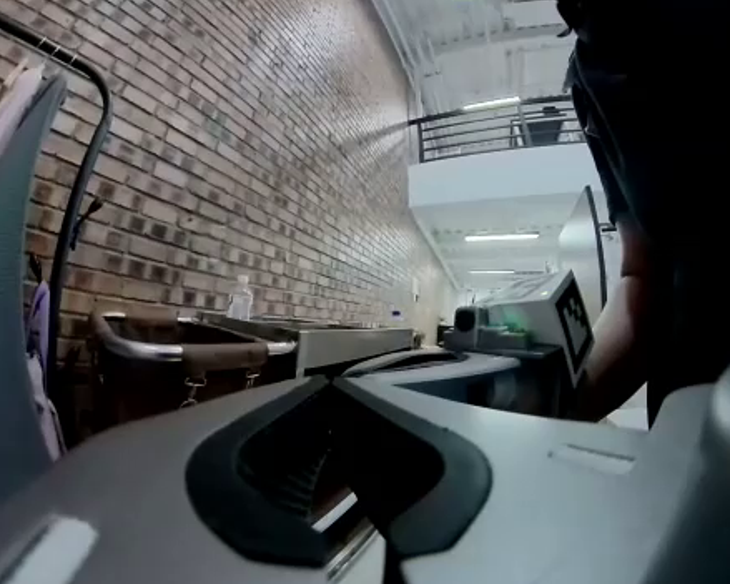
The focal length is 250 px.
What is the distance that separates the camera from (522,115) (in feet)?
8.77

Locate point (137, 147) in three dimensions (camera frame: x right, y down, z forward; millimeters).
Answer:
(-637, -397, 461)

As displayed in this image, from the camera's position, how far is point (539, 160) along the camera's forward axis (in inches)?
98.41

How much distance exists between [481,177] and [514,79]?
2.84 metres

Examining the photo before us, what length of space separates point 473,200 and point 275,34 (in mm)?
2654

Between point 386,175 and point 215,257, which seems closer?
point 215,257

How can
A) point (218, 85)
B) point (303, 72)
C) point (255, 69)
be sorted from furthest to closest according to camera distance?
1. point (303, 72)
2. point (255, 69)
3. point (218, 85)

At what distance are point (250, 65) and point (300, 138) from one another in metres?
0.44

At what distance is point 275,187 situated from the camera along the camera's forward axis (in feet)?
3.27

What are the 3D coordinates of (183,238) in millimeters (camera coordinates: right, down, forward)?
(-561, -155, 646)

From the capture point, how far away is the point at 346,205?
160.8 cm

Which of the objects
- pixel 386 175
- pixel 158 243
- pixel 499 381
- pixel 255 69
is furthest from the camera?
pixel 386 175

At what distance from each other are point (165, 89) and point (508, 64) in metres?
5.40

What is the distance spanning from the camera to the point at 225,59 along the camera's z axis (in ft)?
2.13

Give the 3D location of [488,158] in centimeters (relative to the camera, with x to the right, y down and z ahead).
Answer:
(157.1, -159.1, 274.4)

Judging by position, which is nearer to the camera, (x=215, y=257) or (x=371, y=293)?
(x=215, y=257)

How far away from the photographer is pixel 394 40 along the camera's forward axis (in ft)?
9.54

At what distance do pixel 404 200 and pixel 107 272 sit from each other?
2.95m

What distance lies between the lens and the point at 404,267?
2.95 m

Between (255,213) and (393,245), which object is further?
(393,245)

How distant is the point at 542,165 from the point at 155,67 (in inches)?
139.40

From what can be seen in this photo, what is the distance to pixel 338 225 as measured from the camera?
4.978 feet

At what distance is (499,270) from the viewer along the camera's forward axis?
5.03 m
